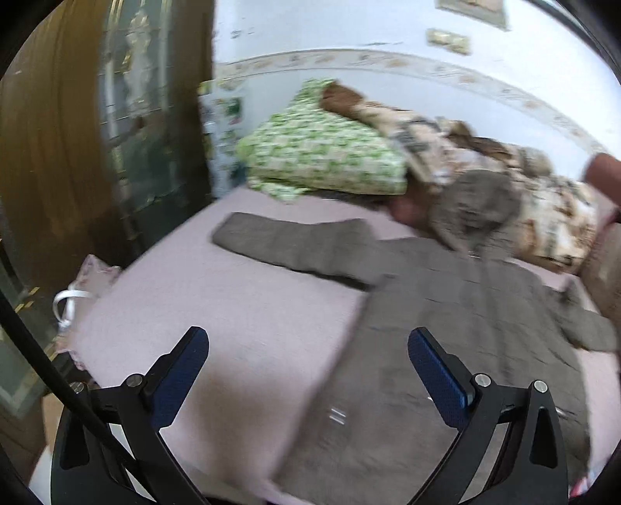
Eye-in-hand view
Point to a pink bed, then give the depth in inches. Answer in JSON.

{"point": [233, 311], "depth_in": 14}

The green checked pillow: less than 10 inches from camera? Answer in JSON.

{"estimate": false}

